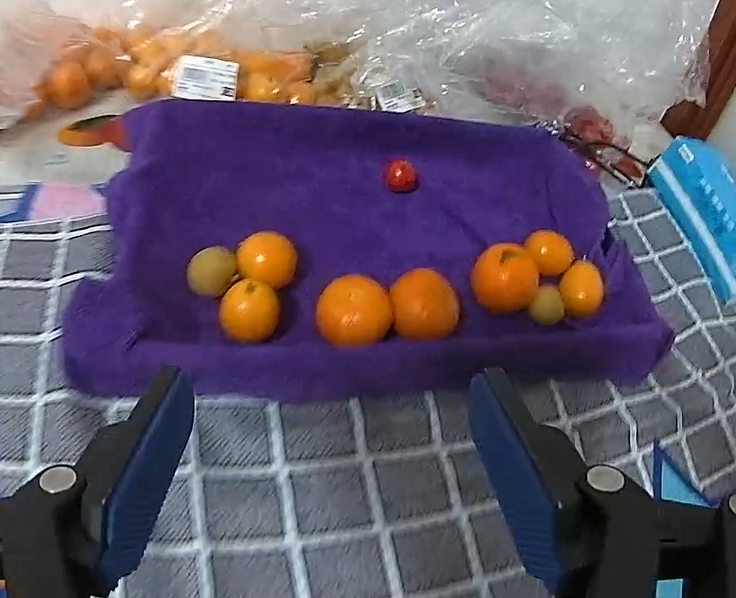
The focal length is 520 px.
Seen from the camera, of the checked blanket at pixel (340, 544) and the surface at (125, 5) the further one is the surface at (125, 5).
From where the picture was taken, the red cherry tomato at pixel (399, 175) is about 0.365 m away.
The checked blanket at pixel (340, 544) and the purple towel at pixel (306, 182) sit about 0.243 m from each other.
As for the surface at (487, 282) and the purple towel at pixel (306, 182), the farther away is the purple towel at pixel (306, 182).
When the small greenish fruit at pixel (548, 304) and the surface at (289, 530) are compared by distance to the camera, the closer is the surface at (289, 530).
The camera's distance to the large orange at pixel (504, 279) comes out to 0.306 m.
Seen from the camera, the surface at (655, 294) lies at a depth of 0.381 m.
